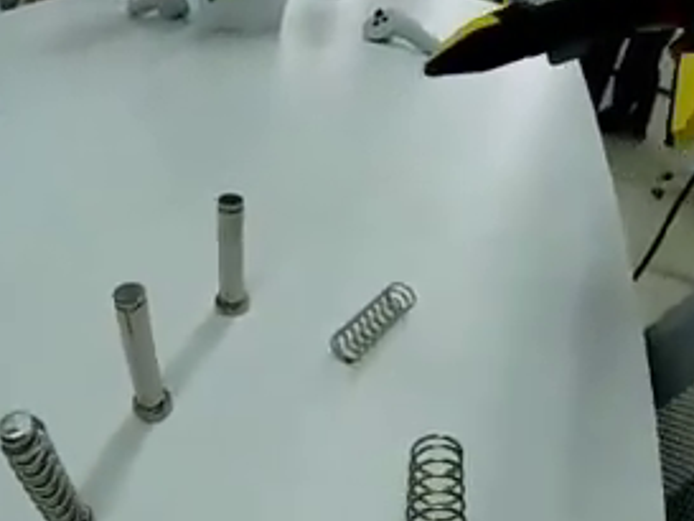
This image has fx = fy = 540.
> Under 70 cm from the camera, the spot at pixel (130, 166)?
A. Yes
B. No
A
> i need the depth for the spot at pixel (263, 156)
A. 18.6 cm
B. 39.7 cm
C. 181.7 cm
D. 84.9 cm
B
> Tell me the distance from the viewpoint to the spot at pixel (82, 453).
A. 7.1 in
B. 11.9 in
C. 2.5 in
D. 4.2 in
A
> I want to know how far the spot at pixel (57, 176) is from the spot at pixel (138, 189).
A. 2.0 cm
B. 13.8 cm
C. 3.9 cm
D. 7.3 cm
D
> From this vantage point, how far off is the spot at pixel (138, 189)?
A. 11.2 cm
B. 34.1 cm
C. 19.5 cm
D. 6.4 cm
B
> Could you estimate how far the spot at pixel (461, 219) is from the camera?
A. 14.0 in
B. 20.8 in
A
